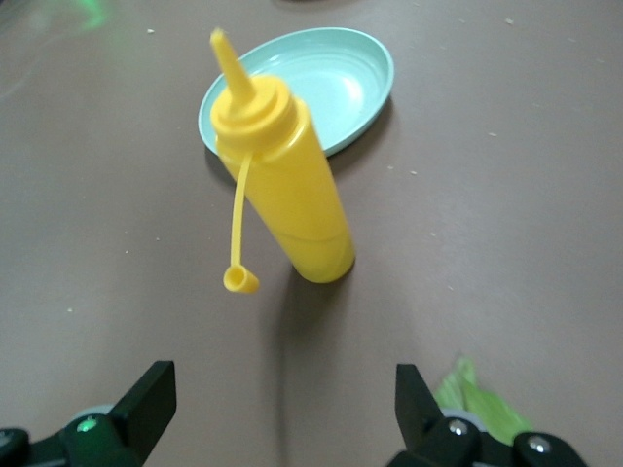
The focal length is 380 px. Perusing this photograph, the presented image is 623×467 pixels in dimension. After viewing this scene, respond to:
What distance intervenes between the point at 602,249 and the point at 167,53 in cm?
55.9

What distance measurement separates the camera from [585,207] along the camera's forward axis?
0.251 metres

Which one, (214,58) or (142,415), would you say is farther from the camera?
(214,58)

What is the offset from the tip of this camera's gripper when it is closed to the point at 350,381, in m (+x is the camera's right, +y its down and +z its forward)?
(0.034, 0.031, 0.068)

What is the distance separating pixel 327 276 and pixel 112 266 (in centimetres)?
20.6

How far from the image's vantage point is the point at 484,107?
0.321m

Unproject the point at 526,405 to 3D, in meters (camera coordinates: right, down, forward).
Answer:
(0.115, 0.092, 0.201)

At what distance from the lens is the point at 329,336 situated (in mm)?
251

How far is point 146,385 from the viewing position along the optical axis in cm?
12.8

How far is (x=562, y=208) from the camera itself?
0.255 meters

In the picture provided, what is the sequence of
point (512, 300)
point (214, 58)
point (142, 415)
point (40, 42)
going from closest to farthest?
point (142, 415) → point (512, 300) → point (214, 58) → point (40, 42)

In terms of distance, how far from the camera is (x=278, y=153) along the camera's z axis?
164 mm

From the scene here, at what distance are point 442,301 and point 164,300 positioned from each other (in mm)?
213

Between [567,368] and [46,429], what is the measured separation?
345 mm

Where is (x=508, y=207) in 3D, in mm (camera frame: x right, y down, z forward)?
(138, -19, 266)

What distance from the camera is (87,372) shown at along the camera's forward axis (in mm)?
286

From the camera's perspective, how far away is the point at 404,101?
0.351 meters

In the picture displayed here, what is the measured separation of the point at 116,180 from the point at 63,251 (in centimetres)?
9.0

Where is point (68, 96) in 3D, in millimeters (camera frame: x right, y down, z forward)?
(-357, -201, 543)

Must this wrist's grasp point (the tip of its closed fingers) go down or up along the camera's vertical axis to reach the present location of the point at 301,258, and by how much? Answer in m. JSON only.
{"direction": "up", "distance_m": 0.045}

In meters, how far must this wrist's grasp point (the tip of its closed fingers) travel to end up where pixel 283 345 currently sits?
0.093

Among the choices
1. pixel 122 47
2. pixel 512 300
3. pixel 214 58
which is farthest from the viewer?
pixel 122 47

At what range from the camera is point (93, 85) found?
0.541 meters

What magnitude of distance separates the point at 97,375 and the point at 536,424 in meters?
0.293

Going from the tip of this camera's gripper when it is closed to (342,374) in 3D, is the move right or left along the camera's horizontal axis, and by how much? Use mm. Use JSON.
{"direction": "right", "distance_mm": 29}

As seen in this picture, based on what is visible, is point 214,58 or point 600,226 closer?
point 600,226

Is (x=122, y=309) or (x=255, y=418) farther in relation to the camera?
(x=122, y=309)
